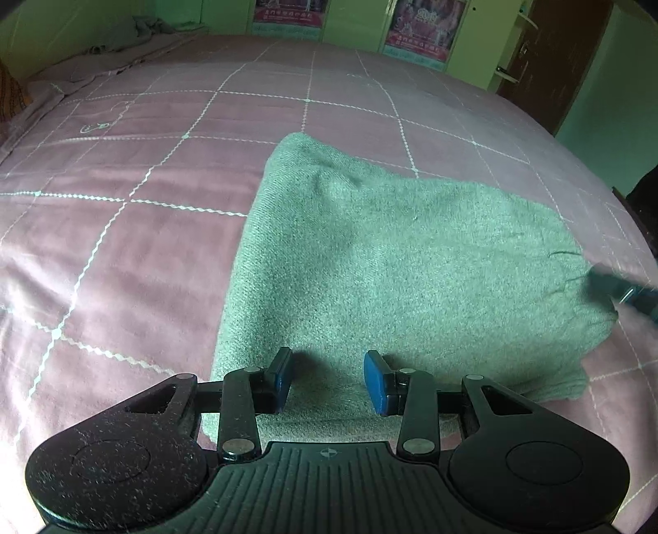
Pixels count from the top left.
Between the point at 136,98 and the point at 298,394, the one lying at greater depth is the point at 136,98.
The point at 478,106 sits 705 mm from the camera.
The distance from the camera to the point at 234,113 is 361 mm.
In camera coordinates, the point at 142,152 has a depth of 284 mm.
The distance between the lens and the point at 422,94 is 591 mm.
Looking through the camera, the point at 188,189 is about 256 mm away.
As the crow flies, the point at 188,189 to the point at 234,113 is 183 mm.
